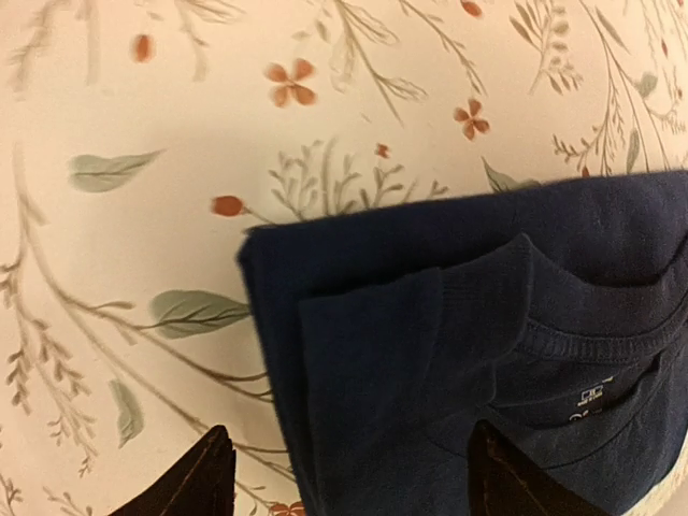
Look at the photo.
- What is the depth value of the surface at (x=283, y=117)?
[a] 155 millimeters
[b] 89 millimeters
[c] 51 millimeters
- b
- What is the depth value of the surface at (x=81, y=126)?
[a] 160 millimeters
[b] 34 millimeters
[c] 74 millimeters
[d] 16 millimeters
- c
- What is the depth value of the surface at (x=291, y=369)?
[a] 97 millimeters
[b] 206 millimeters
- a
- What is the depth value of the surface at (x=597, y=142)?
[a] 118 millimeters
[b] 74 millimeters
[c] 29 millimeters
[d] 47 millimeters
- a
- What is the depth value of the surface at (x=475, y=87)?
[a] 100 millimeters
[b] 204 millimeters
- a
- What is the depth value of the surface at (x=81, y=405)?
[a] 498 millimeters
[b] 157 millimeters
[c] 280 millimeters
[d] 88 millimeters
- d
